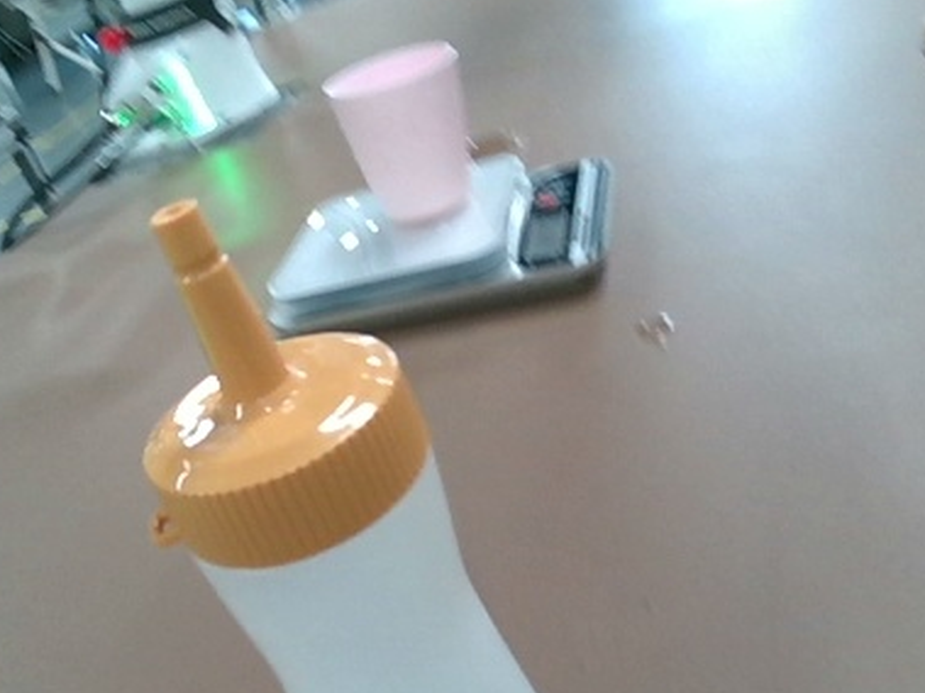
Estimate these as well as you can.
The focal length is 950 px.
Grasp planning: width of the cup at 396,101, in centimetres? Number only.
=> 6.7
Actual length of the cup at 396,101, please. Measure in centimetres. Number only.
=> 10.4
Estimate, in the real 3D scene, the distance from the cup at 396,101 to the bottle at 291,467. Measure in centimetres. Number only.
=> 40.7
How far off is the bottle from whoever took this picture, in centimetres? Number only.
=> 15.7
